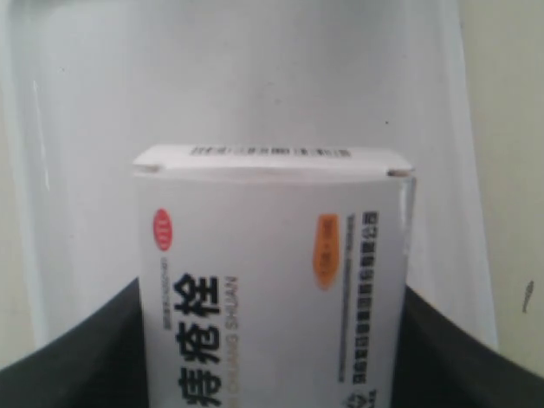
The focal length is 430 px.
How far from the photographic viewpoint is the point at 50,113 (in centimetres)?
19.5

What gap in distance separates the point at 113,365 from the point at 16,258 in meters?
0.154

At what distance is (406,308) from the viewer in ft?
0.313

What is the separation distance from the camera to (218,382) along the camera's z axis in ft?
0.338

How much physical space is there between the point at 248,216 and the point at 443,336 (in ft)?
0.147

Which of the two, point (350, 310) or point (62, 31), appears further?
point (62, 31)

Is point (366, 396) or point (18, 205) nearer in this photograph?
point (366, 396)

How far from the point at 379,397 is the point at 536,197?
123 millimetres

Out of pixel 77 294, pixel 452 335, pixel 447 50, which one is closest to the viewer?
pixel 452 335

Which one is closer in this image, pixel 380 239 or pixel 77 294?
pixel 380 239

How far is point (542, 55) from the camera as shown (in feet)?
0.573

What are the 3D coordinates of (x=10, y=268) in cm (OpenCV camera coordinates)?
(-12.2, 3.0, 20.2)

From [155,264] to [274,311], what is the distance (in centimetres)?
2.8

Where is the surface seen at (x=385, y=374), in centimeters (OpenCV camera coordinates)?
(2.5, 3.8, 9.7)

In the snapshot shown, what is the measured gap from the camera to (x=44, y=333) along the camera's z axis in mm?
194

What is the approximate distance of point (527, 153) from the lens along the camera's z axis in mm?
177

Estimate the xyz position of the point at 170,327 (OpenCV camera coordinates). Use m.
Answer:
(-0.023, 0.027, 0.096)

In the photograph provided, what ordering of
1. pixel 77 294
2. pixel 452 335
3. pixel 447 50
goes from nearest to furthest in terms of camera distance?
pixel 452 335 < pixel 447 50 < pixel 77 294

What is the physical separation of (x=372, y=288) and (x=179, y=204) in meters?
0.046

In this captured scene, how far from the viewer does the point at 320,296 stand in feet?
0.314

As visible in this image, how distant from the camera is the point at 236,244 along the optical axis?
0.302 feet

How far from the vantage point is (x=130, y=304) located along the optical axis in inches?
3.67

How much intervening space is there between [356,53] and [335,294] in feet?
0.400
